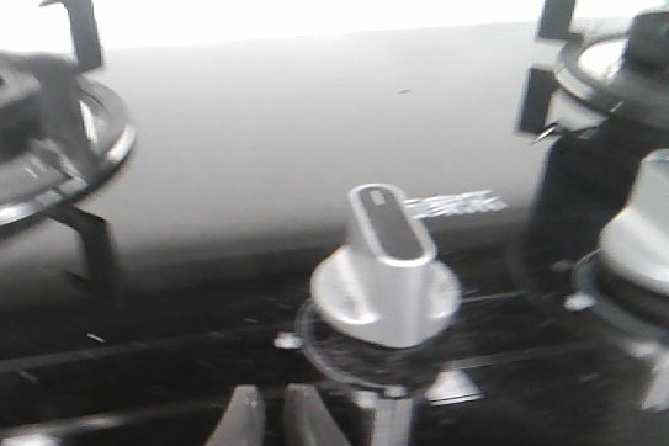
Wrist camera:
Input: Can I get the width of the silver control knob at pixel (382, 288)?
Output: It's about 3.9 cm across.
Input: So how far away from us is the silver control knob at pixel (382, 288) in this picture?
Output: It's about 16.5 cm away.
